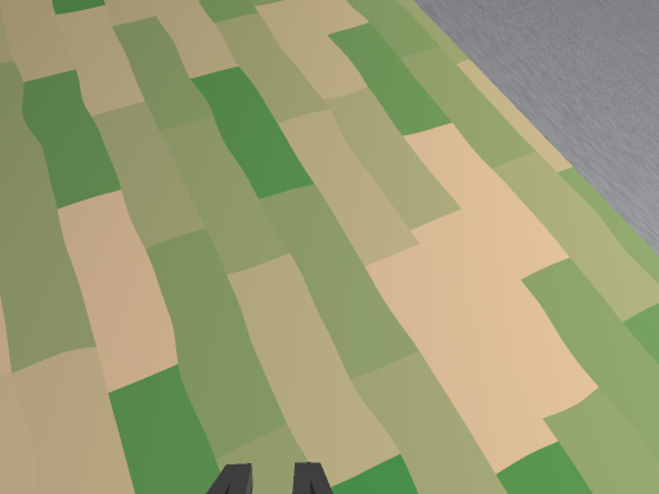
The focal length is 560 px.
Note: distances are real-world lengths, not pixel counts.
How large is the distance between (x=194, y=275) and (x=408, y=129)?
0.482 ft

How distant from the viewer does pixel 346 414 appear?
0.224 m

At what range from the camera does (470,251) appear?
10.70 inches

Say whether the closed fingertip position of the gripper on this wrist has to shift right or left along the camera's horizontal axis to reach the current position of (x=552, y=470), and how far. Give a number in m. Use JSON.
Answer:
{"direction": "right", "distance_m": 0.096}

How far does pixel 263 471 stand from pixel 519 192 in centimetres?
18.9

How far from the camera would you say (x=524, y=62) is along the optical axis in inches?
65.68

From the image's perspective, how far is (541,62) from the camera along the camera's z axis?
1.671 m

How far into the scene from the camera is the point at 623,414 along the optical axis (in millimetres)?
229

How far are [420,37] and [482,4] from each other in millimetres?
1664

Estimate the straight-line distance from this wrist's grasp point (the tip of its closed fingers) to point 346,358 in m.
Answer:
0.140

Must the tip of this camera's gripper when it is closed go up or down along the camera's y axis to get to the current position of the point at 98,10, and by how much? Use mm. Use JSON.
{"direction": "up", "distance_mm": 197}

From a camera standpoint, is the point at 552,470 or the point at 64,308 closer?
the point at 552,470

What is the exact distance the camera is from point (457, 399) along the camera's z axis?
0.754 ft

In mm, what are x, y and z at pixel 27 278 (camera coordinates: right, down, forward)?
(-137, 14, 254)

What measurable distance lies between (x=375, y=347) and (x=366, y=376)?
0.014 m

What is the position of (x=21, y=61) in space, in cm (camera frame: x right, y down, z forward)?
(-18.7, -11.3, 33.8)

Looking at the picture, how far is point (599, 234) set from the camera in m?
0.281

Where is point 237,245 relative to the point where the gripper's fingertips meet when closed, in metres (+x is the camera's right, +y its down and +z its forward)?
(-0.034, -0.041, 0.169)

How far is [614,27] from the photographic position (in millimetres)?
1786

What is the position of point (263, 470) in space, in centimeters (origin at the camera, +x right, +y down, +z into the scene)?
(-2.5, 8.4, 21.1)

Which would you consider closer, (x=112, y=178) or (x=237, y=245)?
(x=237, y=245)

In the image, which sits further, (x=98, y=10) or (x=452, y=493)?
(x=98, y=10)

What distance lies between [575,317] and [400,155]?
122 millimetres

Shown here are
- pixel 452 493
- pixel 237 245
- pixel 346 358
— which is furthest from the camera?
pixel 237 245

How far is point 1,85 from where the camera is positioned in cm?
32.5

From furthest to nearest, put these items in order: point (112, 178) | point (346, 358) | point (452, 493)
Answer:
point (112, 178), point (346, 358), point (452, 493)

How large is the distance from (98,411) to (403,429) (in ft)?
0.398
